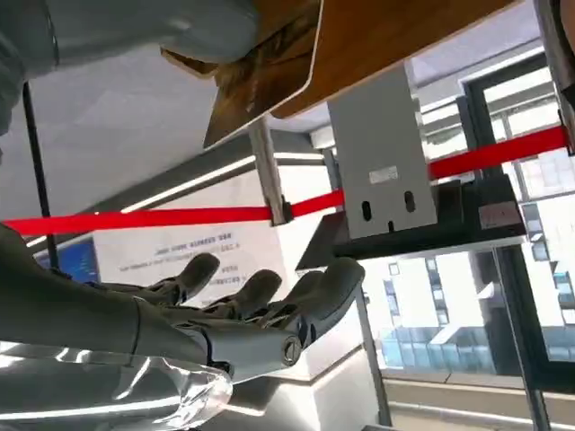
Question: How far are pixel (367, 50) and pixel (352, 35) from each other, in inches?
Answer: 0.4 inches

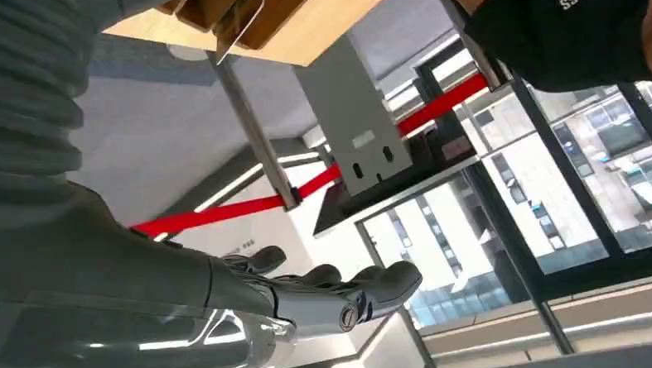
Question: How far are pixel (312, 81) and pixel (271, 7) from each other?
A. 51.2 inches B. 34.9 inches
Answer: B

